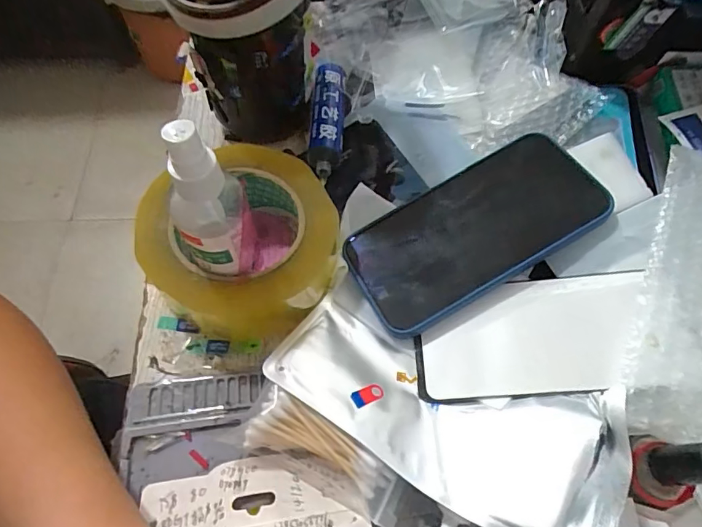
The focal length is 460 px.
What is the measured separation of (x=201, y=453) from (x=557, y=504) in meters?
0.19

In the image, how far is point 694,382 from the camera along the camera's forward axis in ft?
0.76

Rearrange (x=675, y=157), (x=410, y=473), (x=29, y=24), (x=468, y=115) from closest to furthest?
(x=410, y=473) < (x=675, y=157) < (x=468, y=115) < (x=29, y=24)

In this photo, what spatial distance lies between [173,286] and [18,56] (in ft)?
4.98

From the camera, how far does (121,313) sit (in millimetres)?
1146

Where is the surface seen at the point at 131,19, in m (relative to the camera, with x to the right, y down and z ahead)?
(-0.575, -0.638, 1.210)

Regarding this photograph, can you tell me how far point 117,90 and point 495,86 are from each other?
1.38 m

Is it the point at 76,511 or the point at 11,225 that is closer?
the point at 76,511

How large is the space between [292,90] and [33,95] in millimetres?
1369

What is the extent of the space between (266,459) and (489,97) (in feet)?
0.98

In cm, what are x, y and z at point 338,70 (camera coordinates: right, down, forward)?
(-1.0, -15.2, 36.0)

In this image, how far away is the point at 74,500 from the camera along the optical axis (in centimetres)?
20.4

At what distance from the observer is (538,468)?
0.758 feet

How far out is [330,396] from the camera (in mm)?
251

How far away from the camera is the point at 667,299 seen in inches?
9.81

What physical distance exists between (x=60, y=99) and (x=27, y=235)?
46.2cm

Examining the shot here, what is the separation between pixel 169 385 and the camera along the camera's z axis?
0.919ft

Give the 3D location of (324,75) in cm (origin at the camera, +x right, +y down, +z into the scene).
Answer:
(-2.0, -14.6, 35.8)

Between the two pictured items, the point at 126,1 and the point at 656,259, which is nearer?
the point at 656,259

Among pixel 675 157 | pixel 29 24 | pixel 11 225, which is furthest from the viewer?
pixel 29 24

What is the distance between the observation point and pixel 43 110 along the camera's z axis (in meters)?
1.35

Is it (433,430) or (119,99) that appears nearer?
(433,430)

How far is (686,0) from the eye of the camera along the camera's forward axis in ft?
0.85
